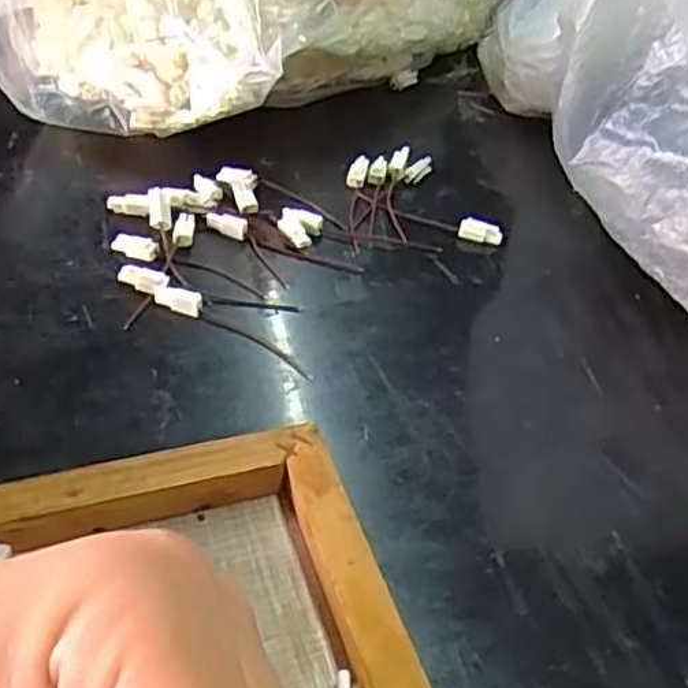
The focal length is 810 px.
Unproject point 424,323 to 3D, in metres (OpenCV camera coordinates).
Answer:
(0.043, -0.011, 0.440)

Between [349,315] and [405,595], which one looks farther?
[349,315]

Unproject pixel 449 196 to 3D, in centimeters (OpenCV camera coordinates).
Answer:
(7.0, -9.9, 54.7)

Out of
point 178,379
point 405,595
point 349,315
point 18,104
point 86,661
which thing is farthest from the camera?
point 18,104

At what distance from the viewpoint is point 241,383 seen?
1.297 ft

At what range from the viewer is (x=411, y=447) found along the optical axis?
14.63 inches

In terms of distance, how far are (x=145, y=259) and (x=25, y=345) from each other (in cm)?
9.0

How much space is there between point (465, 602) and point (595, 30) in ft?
1.007

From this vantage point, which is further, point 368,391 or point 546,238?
point 546,238

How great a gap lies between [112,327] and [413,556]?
0.638 feet

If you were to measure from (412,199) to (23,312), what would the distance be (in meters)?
0.258

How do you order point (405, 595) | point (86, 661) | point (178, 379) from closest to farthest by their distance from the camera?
point (86, 661) < point (405, 595) < point (178, 379)

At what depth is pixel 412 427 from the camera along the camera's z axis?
1.250 ft

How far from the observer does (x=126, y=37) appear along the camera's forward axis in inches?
21.62

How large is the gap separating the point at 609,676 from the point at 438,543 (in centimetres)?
7.7

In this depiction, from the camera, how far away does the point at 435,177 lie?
21.95 inches

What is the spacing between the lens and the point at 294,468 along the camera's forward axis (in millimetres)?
327

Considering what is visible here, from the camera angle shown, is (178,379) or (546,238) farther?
(546,238)

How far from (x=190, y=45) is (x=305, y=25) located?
0.263 feet

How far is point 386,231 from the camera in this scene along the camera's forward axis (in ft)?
1.653

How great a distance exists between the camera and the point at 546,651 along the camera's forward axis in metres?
0.305

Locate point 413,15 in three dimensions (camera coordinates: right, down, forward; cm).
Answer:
(5.3, -25.3, 62.2)

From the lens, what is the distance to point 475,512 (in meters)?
0.347
